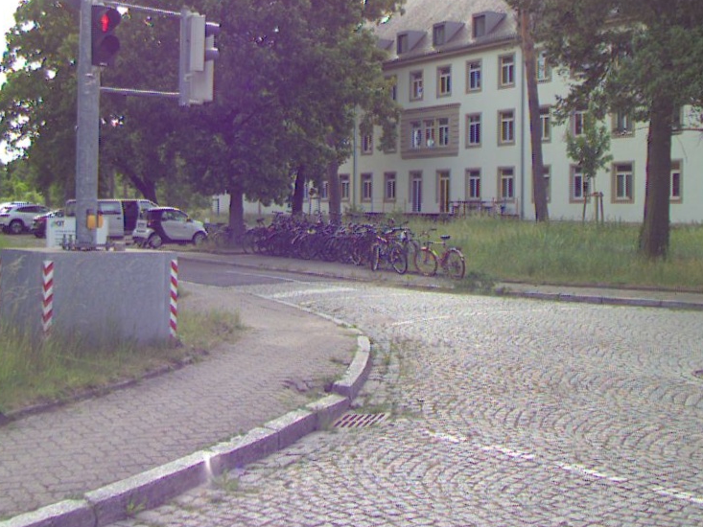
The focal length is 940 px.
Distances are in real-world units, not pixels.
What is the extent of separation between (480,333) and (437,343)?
1.16 metres

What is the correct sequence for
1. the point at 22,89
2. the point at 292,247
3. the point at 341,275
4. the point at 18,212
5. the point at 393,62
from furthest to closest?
the point at 393,62 → the point at 22,89 → the point at 18,212 → the point at 292,247 → the point at 341,275

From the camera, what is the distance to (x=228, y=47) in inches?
1087

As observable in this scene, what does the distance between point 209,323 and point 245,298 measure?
4.61 m

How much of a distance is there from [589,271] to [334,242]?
28.2 feet

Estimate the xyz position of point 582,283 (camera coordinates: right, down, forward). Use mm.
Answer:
(4297, 320, 18531)

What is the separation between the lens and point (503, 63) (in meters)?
61.1

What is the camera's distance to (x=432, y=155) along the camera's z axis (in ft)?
219

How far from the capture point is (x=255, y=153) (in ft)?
101

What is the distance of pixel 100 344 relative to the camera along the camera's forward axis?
8.70 m

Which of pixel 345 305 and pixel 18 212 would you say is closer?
pixel 345 305

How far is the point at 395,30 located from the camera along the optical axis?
70835 millimetres

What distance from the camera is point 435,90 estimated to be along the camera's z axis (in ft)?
217

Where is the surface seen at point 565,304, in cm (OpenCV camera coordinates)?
(324, 57, 1507)

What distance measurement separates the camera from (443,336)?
38.7 ft

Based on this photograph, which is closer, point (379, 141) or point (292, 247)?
point (292, 247)

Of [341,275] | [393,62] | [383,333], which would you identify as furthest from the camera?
[393,62]

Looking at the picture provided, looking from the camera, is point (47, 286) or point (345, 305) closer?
point (47, 286)

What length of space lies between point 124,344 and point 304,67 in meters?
21.4

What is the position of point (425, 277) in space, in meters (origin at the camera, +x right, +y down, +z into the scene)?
(1.50, 0.26, 20.02)

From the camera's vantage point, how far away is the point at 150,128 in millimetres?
29223

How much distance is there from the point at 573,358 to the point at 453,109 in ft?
184

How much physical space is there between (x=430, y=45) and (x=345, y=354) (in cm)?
5792
